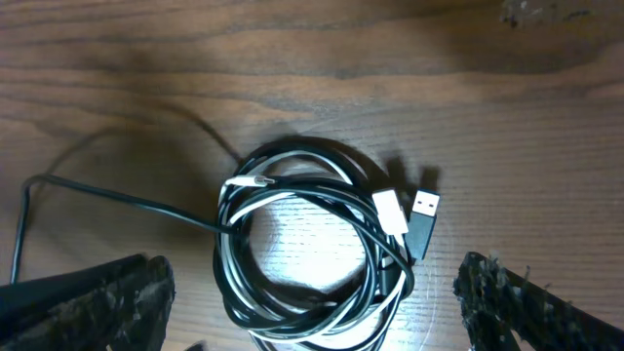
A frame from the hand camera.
- Now determine: the surface at column 191, row 175 or the surface at column 466, row 25, which is farther from the camera?
A) the surface at column 191, row 175 B) the surface at column 466, row 25
- A)
- Distance from the surface at column 508, row 302 to the surface at column 287, row 284?
A) 0.163 meters B) 0.106 meters C) 0.389 meters D) 0.252 meters
- A)
- For the surface at column 557, row 125 and the surface at column 437, row 289, whose distance to the camera is larger?
A) the surface at column 437, row 289 B) the surface at column 557, row 125
- A)
